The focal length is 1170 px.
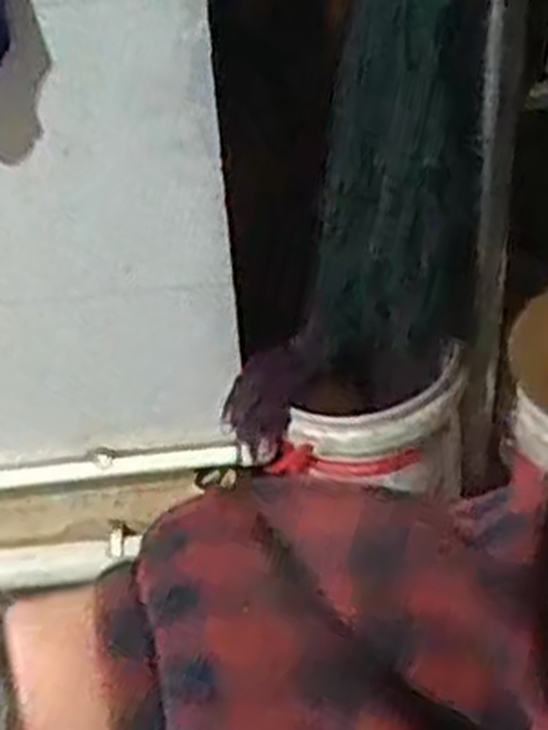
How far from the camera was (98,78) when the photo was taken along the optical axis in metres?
1.033

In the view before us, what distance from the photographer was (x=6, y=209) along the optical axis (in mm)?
1089

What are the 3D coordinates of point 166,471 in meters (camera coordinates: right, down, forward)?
(-0.124, 0.124, 1.351)

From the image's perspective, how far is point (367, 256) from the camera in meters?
1.263

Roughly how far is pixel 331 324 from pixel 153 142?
0.362 m

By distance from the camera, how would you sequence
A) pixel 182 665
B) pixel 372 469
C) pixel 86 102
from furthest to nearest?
1. pixel 372 469
2. pixel 86 102
3. pixel 182 665

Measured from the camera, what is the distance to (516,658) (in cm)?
28.1

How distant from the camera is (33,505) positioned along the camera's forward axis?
4.502 ft

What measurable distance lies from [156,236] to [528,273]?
66.0cm

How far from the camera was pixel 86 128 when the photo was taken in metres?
1.055

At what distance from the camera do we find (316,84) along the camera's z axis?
47.25 inches

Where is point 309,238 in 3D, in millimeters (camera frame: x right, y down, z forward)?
(40, -136, 1292)

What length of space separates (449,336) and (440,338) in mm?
11

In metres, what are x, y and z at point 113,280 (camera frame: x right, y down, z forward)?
(-0.156, -0.081, 1.167)

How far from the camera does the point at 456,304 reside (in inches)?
52.61

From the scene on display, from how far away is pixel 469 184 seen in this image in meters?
1.223

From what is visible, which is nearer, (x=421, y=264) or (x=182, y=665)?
(x=182, y=665)

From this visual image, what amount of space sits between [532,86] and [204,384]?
45.8 centimetres

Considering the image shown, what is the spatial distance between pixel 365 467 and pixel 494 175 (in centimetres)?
34.4

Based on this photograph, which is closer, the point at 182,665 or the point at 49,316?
the point at 182,665

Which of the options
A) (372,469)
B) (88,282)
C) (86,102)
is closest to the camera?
(86,102)

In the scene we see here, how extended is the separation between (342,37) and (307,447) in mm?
430
